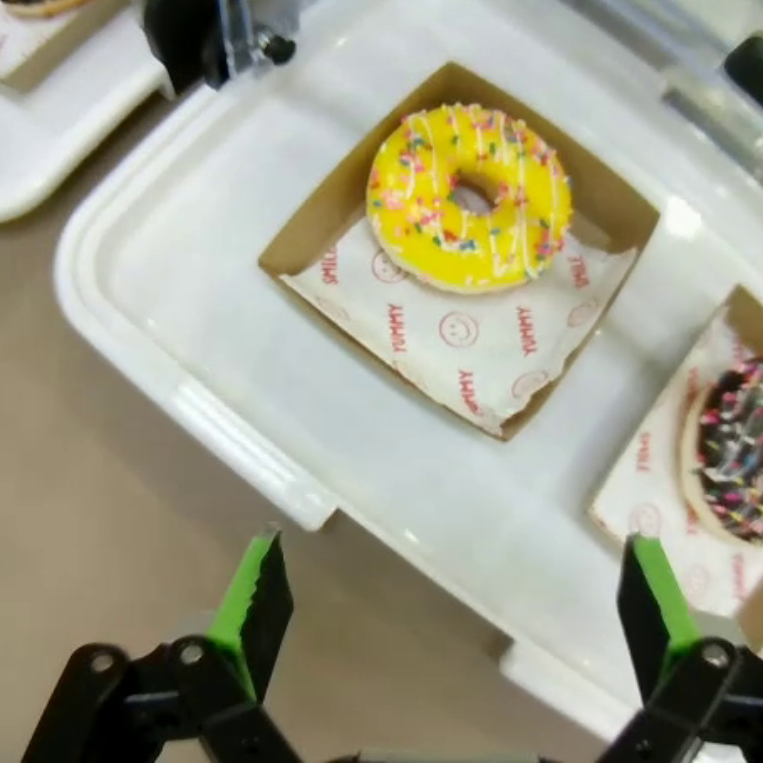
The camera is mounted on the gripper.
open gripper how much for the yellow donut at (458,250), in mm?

It's about 92 millimetres across.

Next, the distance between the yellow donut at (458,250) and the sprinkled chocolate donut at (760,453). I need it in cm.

Around 16.8 centimetres.

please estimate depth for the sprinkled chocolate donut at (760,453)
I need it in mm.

That's 251 millimetres.

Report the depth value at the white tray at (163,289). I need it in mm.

Estimated at 259 millimetres.

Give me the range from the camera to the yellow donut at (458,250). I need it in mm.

Estimated at 255 millimetres.

